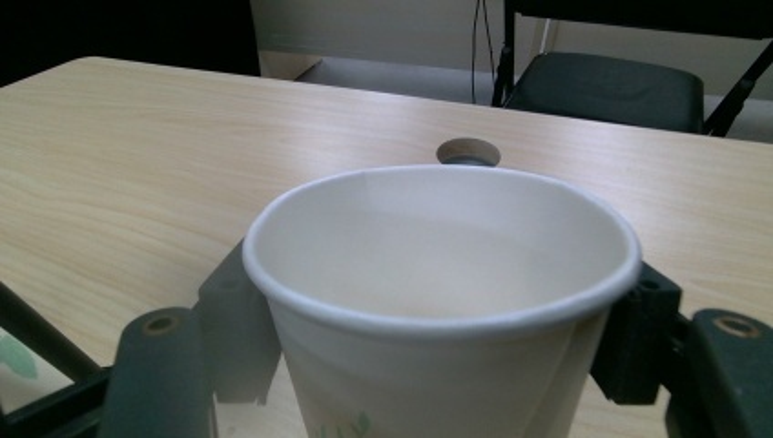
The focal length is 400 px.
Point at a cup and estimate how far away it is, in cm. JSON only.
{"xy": [442, 274], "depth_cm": 11.3}
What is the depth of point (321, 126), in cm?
35.3
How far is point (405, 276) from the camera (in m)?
0.114
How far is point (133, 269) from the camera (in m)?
0.237
